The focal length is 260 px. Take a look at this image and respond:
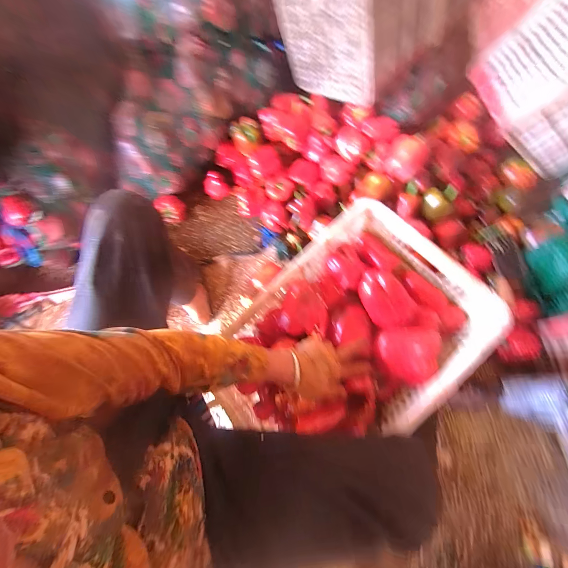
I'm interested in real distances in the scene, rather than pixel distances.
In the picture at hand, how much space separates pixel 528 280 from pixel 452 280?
0.480 meters

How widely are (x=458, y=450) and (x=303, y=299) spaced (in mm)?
652

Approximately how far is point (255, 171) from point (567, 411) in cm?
106.4

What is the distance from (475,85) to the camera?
33.13 inches

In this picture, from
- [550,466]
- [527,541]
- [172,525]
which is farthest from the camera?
[550,466]

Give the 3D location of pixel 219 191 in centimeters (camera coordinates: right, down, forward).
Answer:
(-22.9, -32.6, 92.8)

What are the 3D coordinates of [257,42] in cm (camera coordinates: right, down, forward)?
(-9.4, -84.7, 91.8)

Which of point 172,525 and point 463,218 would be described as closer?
point 172,525

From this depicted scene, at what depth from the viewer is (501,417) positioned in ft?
2.403

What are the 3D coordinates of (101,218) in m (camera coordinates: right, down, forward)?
(-0.284, -0.102, 0.409)

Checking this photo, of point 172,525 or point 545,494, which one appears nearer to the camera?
point 172,525

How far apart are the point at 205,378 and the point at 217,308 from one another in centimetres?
48.1

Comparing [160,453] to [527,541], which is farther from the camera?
[527,541]

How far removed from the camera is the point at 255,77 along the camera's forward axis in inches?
40.37

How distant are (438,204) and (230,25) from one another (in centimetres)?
91.6

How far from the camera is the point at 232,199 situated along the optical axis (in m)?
0.958

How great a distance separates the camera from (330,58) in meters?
0.805

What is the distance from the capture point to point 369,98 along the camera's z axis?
825mm

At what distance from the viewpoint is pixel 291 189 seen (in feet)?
2.894

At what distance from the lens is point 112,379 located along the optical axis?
262 millimetres

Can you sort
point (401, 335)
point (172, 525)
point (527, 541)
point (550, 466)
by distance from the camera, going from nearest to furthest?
point (172, 525) → point (401, 335) → point (527, 541) → point (550, 466)

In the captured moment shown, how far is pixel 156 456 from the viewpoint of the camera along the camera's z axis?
31.6 cm

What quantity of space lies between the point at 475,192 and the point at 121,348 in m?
1.125
